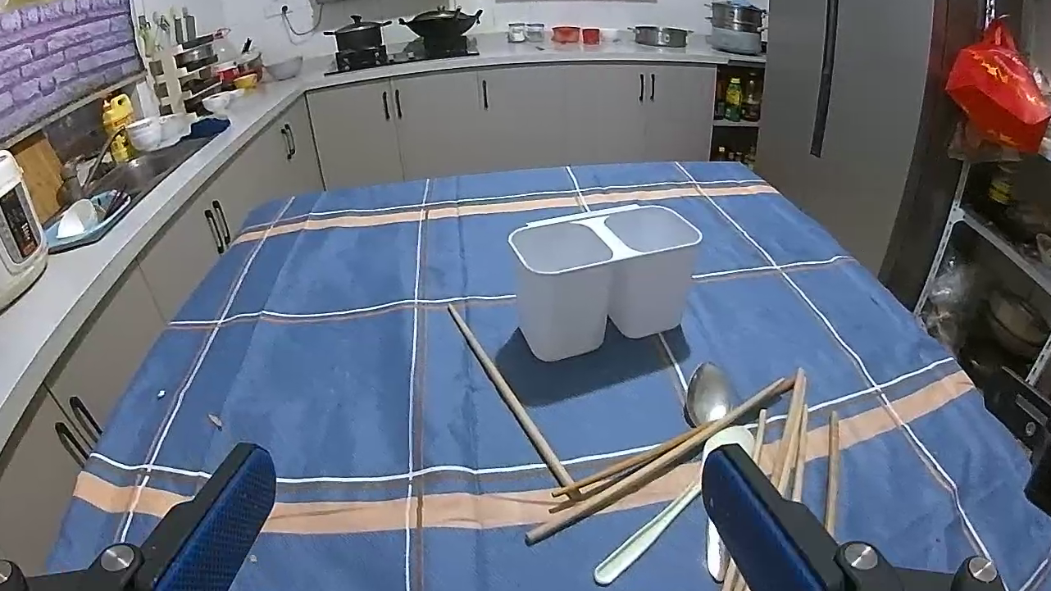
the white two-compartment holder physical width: 10.6cm
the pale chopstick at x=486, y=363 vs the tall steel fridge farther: The tall steel fridge
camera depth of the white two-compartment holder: 37.2cm
